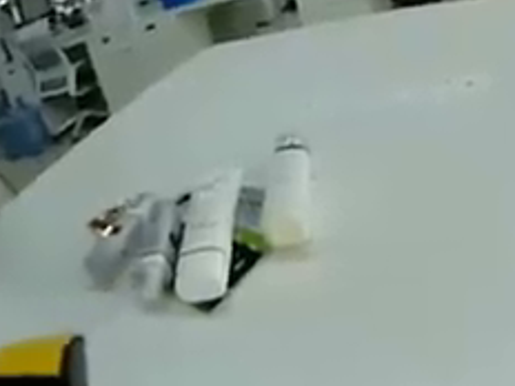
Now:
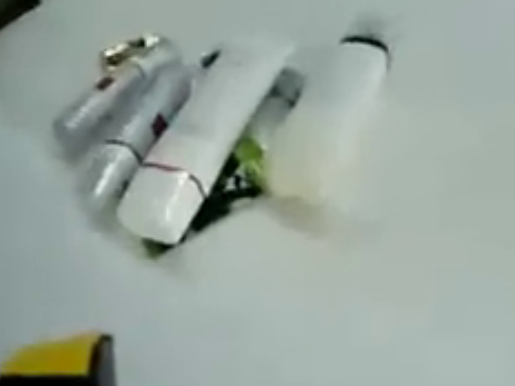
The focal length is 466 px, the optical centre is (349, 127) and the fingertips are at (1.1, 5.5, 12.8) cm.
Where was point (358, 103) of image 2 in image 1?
[305, 181]
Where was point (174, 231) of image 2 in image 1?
[222, 287]
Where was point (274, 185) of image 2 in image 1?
[273, 241]
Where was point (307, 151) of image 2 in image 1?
[287, 210]
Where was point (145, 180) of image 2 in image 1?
[188, 262]
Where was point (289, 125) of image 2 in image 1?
[267, 207]
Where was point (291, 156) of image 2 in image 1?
[278, 217]
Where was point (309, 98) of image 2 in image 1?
[272, 189]
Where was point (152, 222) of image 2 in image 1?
[209, 283]
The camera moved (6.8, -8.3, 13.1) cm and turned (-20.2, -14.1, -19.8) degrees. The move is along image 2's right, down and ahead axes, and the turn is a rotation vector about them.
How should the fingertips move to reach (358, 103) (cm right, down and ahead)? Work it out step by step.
Same point in image 1: (305, 181)
Lens distortion: small
With the camera's turn undone = (305, 181) rotated by (20.2, 14.1, 19.8) degrees = (433, 18)
Disparity in y = 18 - 103 = -85 px
Pixels from centre = 18 - 127 = -109 px
Depth = (focal length · move down - pixels from centre · move ahead) / disparity = (466 · (-8.3) - (-109) · 13.1) / (-85) = (-3867.8 - (-1427.9)) / (-85) = -2439.9 / (-85) = 28.7 cm
Right of the camera = (x - centre x) · depth / focal length = (358 - 349) · 28.7 / 466 = 0.6 cm
Down from the camera = (y - centre y) · depth / focal length = (103 - 127) · 28.7 / 466 = -1.5 cm
Offset = (right, down, depth) - fingertips = (0.6, -1.5, 28.7) - (1.1, 5.5, 12.8) = (-0.5, -7.0, 15.9) cm
Is that point where the fingertips would close? no
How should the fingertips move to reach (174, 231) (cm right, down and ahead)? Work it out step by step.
Same point in image 1: (222, 287)
Lens distortion: large, but it mostly cancels out here
With the camera's turn undone = (222, 287) rotated by (20.2, 14.1, 19.8) degrees = (326, 88)
Disparity in x = 326 - 174 = 152 px
Pixels from centre = 326 - 349 = -23 px
Depth = (focal length · move right - pixels from centre · move ahead) / disparity = (466 · 6.8 - (-23) · 13.1) / 152 = (3168.8 - (-301.3)) / 152 = 3470.1 / 152 = 22.8 cm
Right of the camera ≈ -9.2 cm
Down from the camera ≈ 5.5 cm
Offset = (right, down, depth) - fingertips = (-9.2, 5.5, 22.8) - (1.1, 5.5, 12.8) = (-10.3, 0.0, 10.0) cm
Is that point where the fingertips would close? no
